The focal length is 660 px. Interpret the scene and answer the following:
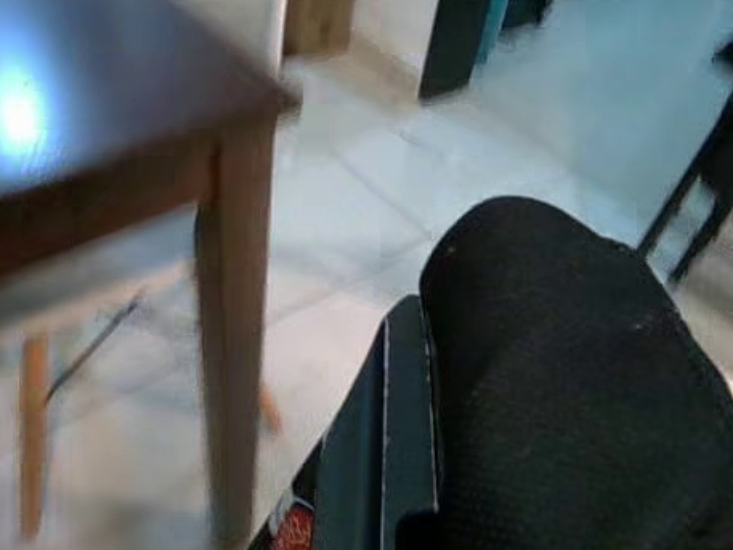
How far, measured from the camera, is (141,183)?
1.363 ft

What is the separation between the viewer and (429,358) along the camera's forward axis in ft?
0.309

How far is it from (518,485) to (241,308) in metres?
0.497

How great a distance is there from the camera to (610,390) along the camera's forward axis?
78mm

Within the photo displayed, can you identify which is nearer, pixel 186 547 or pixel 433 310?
pixel 433 310

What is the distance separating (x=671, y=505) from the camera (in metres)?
0.070

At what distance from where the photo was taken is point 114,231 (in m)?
0.422

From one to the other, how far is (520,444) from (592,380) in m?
0.012

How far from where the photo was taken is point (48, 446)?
1.018 m

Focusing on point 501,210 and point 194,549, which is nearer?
point 501,210

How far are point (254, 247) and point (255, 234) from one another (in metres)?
0.013

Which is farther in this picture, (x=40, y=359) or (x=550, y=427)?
(x=40, y=359)

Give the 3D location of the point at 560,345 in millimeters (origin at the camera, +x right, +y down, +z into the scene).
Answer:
(24, 9, 82)

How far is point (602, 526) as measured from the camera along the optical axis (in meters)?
0.068

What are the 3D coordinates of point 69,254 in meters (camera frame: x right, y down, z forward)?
(-0.184, -0.014, 0.410)

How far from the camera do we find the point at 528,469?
0.072m

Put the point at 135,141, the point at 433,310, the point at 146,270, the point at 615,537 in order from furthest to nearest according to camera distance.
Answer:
1. the point at 146,270
2. the point at 135,141
3. the point at 433,310
4. the point at 615,537

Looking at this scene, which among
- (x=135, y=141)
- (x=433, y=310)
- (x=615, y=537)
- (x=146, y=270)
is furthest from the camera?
(x=146, y=270)

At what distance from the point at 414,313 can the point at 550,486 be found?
0.041m

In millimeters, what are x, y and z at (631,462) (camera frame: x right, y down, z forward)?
(29, 20, 72)

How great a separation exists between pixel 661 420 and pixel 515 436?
0.017 m

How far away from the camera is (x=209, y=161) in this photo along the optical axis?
44.4cm

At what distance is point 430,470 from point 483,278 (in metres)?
0.033
